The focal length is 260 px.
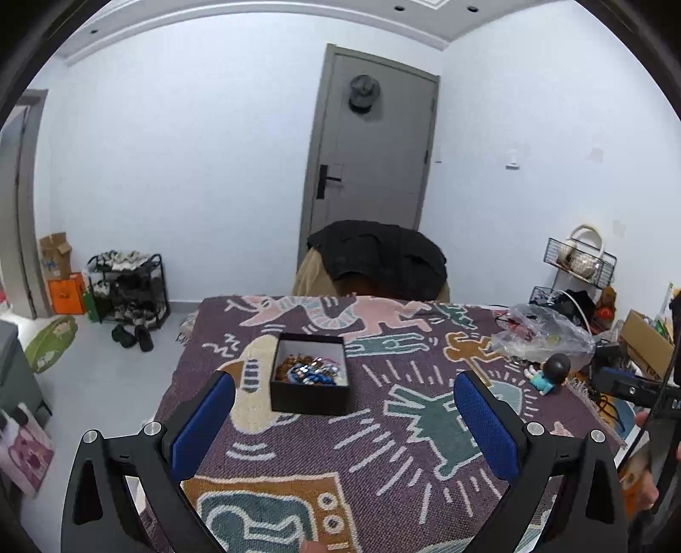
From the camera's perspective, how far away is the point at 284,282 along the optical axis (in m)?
1.93

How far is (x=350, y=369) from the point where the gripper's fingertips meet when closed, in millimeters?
322

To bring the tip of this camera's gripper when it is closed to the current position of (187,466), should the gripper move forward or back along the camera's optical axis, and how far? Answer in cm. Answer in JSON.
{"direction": "back", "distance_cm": 7.0}

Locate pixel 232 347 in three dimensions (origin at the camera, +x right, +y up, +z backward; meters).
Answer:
(-0.200, -0.094, -0.439)

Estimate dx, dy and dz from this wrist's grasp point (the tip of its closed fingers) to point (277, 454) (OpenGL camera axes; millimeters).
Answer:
(-78, -156, -136)

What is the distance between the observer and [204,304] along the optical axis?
1.742 feet

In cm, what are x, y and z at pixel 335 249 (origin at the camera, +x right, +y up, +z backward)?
(-2.3, 14.3, -80.0)

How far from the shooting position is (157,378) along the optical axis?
3.817 ft

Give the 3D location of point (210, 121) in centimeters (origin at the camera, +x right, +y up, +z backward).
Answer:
(-86.8, 114.2, -127.7)

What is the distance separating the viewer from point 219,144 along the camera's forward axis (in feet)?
4.49

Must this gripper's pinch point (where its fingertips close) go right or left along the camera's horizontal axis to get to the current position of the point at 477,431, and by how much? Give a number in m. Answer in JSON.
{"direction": "right", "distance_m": 0.054}

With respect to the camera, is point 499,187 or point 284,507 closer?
point 284,507

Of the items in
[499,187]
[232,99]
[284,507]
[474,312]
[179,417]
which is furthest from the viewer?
[232,99]

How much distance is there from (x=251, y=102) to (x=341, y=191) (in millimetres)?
903

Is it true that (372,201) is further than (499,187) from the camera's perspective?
Yes

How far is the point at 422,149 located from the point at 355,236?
1363 millimetres

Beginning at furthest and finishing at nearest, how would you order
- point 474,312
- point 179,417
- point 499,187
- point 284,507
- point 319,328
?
point 499,187
point 474,312
point 319,328
point 284,507
point 179,417

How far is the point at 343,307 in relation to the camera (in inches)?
24.33

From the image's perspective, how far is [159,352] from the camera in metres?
1.35

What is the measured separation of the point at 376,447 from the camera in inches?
11.73

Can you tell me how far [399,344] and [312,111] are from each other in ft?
5.34

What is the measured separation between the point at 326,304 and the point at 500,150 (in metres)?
1.26

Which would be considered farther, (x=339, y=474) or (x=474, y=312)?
(x=474, y=312)

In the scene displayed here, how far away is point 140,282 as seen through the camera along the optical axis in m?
1.44

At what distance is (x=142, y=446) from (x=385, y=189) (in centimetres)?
194.3

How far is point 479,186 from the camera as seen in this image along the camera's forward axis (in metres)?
1.26

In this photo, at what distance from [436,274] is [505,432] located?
848mm
